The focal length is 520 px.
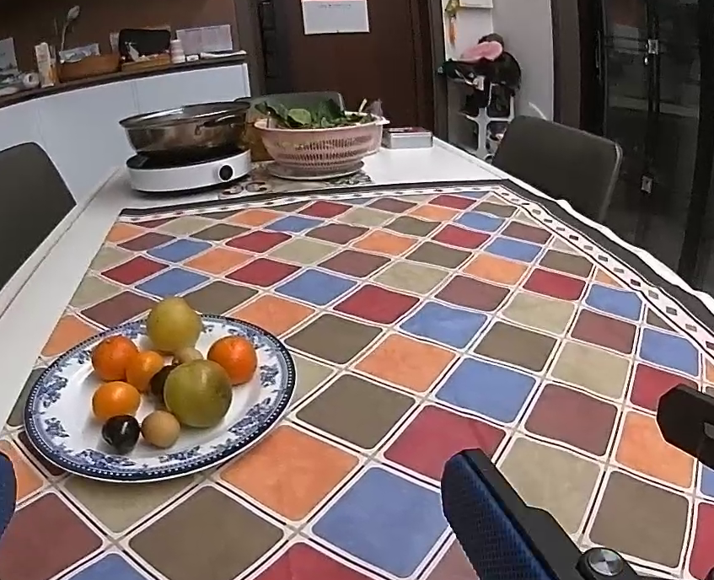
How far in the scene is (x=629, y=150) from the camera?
70.62 inches

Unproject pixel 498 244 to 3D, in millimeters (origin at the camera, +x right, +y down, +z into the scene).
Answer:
(192, -60, 678)

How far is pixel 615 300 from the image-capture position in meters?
0.538

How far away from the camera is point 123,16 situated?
190.3 cm

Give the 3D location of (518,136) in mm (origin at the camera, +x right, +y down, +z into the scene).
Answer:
(366, -330, 1071)

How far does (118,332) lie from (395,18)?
2447mm

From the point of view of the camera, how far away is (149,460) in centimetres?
30.5

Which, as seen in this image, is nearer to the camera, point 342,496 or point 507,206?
point 342,496

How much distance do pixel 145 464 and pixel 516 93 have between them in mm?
2393

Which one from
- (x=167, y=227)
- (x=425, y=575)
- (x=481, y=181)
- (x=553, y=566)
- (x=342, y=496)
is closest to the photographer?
(x=553, y=566)

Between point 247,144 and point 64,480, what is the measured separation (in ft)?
2.731

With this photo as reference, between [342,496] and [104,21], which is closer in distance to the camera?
[342,496]

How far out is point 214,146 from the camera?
91.5cm

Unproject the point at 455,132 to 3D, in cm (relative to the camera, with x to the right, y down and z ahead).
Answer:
(51.3, -76.4, 246.4)

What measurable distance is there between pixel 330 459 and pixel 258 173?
81.5 centimetres

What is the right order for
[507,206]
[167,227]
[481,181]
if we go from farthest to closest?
[481,181]
[507,206]
[167,227]

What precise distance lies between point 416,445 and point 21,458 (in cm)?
28.5

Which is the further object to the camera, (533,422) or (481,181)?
(481,181)

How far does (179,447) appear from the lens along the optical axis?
32.7 cm

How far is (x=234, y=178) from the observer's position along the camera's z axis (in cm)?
92.5

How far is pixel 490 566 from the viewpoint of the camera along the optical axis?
88 millimetres

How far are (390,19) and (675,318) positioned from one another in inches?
92.29

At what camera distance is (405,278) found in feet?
1.906
